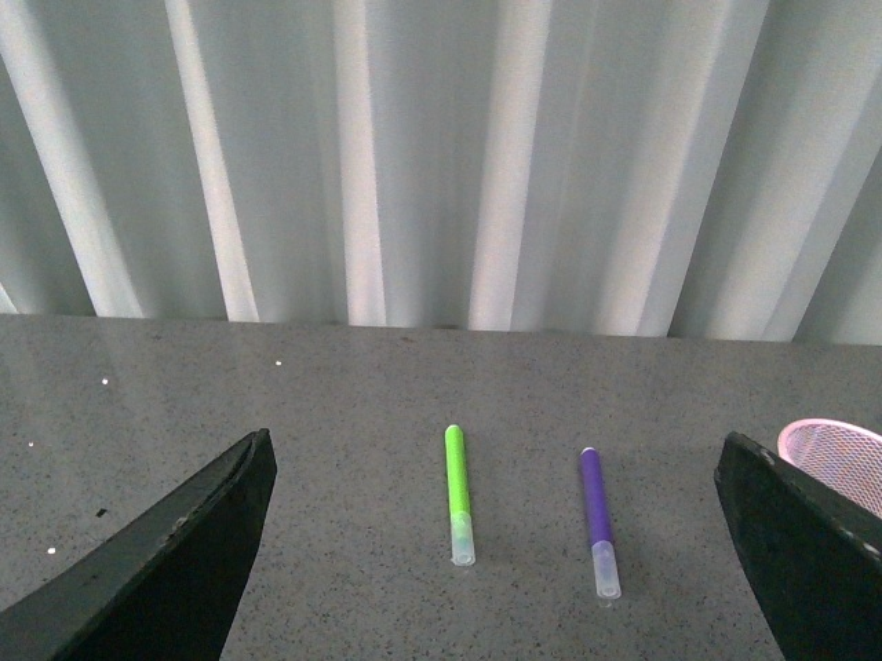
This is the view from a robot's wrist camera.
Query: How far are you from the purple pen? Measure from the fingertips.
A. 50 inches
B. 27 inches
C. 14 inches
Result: C. 14 inches
